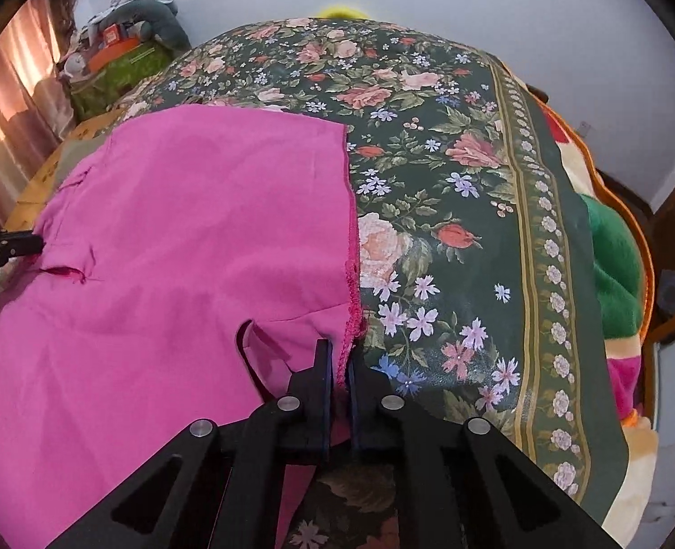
Estimate depth: the surface at (220, 229). Measure in m. Return JSON. Answer: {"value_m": 0.149}
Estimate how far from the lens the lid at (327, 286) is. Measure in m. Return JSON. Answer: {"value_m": null}
Work out how far the surface at (274, 119) is from the camera's viewpoint. Measure in m. Return JSON. Answer: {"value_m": 0.213}
